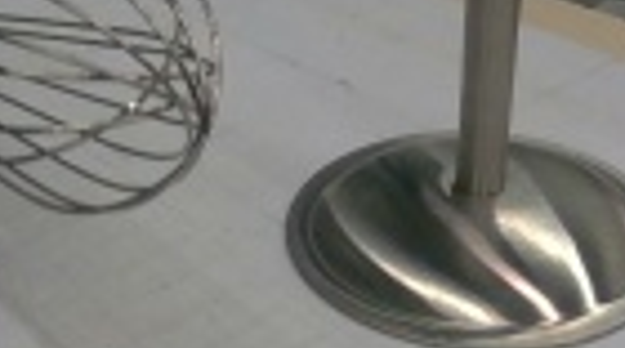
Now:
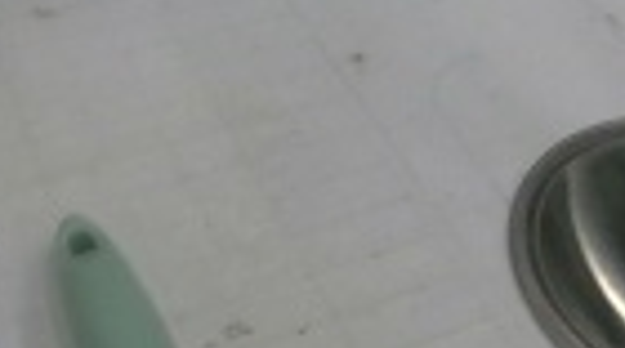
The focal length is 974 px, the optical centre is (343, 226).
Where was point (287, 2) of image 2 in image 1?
[45, 121]
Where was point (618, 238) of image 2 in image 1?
[377, 219]
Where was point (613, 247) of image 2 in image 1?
[375, 226]
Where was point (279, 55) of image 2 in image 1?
[44, 161]
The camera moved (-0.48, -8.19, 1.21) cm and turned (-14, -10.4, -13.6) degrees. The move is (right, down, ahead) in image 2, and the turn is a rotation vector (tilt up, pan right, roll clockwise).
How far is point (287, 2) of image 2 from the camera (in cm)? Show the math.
In image 1: (45, 121)
Lens distortion: small
With the camera's turn undone = (45, 121) rotated by (14, 10.4, 13.6) degrees = (279, -171)
Disparity in y = -171 - 2 = -173 px
Pixels from centre = -171 - 226 = -397 px
Depth = (focal length * move down - pixels from centre * move ahead) / disparity = (974 * (-8.19) - (-397) * 1.21) / (-173) = (-7977.06 - (-480.37)) / (-173) = -7496.69 / (-173) = 43.3 cm
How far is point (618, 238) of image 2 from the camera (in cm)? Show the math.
In image 1: (377, 219)
Lens distortion: small
With the camera's turn undone = (377, 219) rotated by (14, 10.4, 13.6) degrees = (590, 5)
Disparity in y = 5 - 238 = -233 px
Pixels from centre = 5 - 226 = -221 px
Depth = (focal length * move down - pixels from centre * move ahead) / disparity = (974 * (-8.19) - (-221) * 1.21) / (-233) = (-7977.06 - (-267.41)) / (-233) = -7709.65 / (-233) = 33.1 cm
